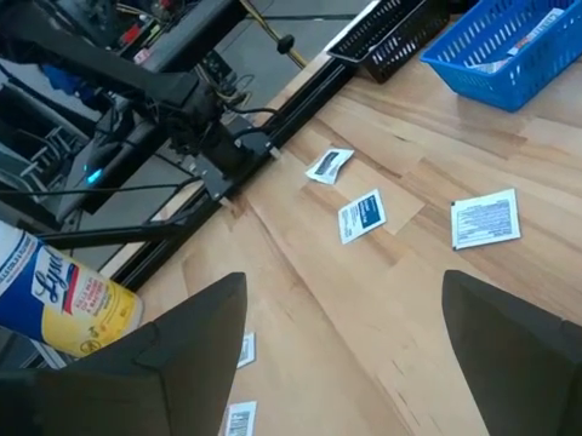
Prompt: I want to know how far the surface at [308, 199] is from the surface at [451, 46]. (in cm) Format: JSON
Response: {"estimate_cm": 22.9}

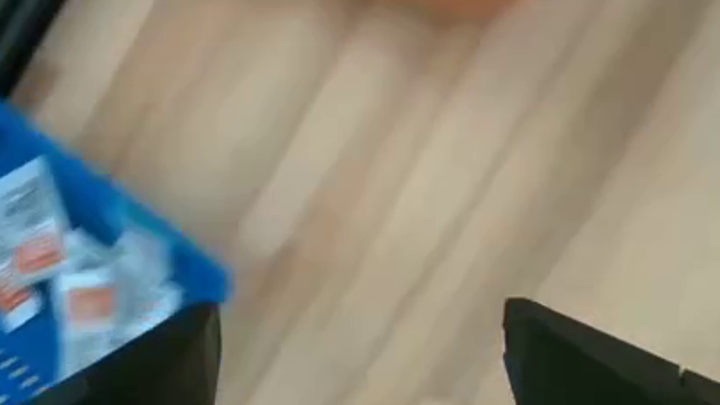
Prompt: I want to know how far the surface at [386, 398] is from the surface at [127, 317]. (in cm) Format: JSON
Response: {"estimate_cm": 13.1}

